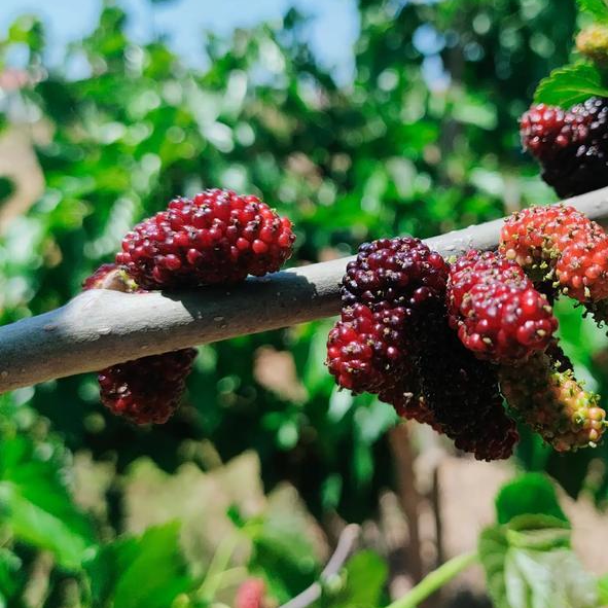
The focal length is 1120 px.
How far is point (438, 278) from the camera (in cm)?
17.0
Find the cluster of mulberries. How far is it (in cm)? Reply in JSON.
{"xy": [488, 331], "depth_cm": 15.2}
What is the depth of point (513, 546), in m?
0.23
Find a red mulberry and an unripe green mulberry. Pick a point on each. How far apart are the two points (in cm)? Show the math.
Red mulberry: pixel (206, 241), depth ≈ 16.2 cm
Unripe green mulberry: pixel (553, 403), depth ≈ 15.9 cm
Gap in the image plane ≈ 5.5 cm
Depth gap = 16.2 - 15.9 = 0.3 cm
Distance = sqrt(gap in the image plane^2 + depth gap^2) = sqrt(5.5^2 + 0.3^2) = 5.5 cm
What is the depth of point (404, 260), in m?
0.17
